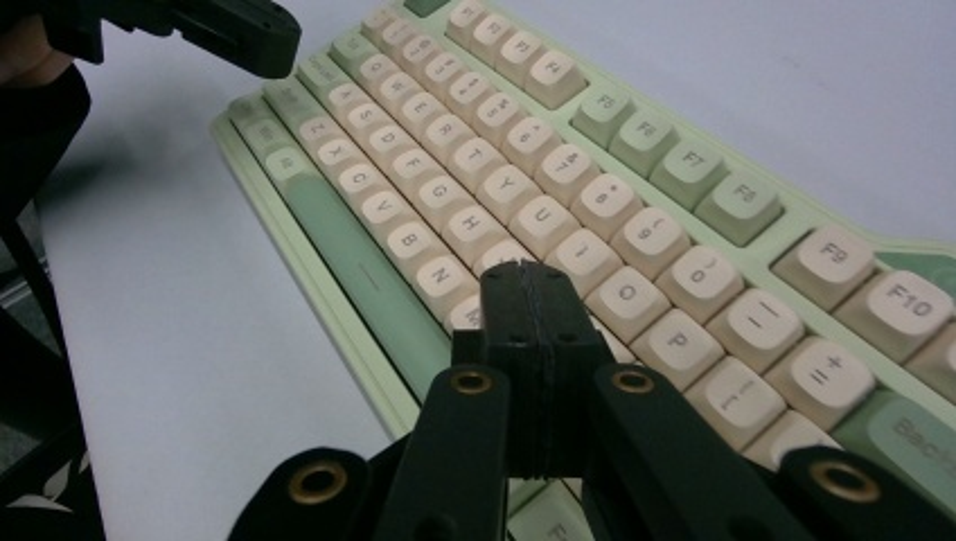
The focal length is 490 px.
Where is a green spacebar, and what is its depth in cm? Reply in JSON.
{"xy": [406, 330], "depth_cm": 15.0}
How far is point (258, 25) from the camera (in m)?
0.178
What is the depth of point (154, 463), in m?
0.169
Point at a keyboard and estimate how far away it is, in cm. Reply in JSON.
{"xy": [447, 152], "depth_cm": 18.6}
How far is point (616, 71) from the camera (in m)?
0.238
